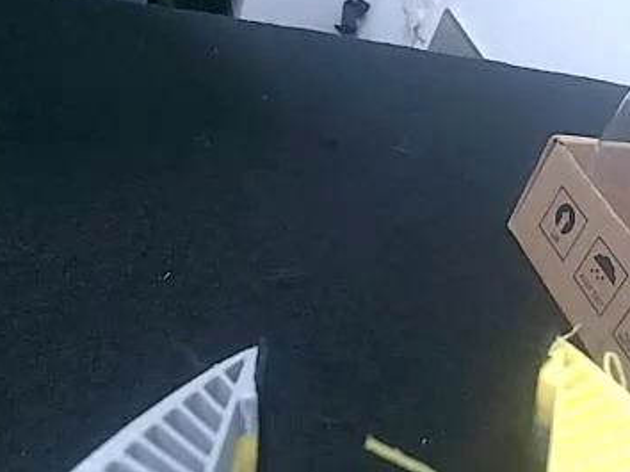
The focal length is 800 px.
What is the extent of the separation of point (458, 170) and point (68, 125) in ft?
0.620

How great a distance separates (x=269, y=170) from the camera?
369mm

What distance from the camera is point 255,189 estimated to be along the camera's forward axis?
13.96 inches

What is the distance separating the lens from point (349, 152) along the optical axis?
0.398m

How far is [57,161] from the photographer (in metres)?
0.335

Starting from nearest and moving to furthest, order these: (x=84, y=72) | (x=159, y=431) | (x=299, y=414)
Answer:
(x=159, y=431) < (x=299, y=414) < (x=84, y=72)

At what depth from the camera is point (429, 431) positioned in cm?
27.6

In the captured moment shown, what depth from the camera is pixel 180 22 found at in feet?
1.492

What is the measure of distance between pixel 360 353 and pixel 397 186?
11.5 cm

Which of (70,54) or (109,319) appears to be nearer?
(109,319)

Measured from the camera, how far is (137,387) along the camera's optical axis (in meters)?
0.261

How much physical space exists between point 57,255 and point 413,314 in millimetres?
136

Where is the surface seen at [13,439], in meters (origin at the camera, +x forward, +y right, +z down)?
(0.237, -0.086, 0.058)

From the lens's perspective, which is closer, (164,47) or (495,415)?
(495,415)

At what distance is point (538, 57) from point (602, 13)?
0.157 m

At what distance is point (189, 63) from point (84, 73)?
0.186 feet

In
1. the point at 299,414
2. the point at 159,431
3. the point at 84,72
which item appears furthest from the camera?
the point at 84,72

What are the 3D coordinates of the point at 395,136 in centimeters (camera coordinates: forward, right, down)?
(42.3, 4.3, -5.3)

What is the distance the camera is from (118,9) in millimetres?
447

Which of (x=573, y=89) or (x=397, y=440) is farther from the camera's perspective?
(x=573, y=89)

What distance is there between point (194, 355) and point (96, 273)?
0.049 meters

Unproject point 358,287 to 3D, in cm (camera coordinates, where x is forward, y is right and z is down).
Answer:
(32.4, 1.8, 2.1)

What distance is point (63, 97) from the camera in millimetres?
369
